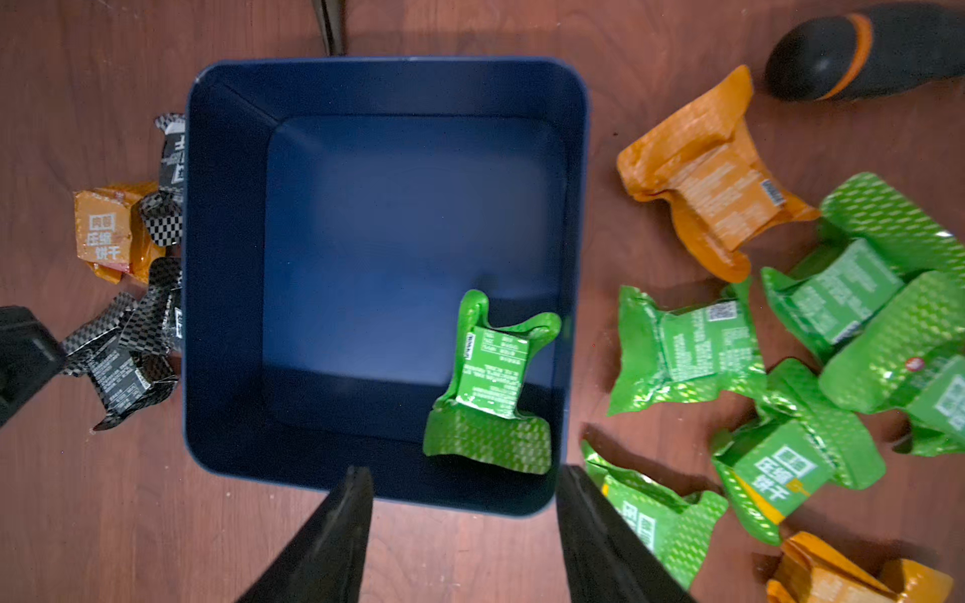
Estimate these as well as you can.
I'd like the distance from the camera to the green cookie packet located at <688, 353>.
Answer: about 176 mm
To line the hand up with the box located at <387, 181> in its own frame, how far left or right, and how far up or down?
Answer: 53 mm to the left and 55 mm up
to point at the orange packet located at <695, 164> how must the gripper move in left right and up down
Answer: 114 mm to the right and 67 mm up
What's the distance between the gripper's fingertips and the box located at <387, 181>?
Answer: about 171 mm
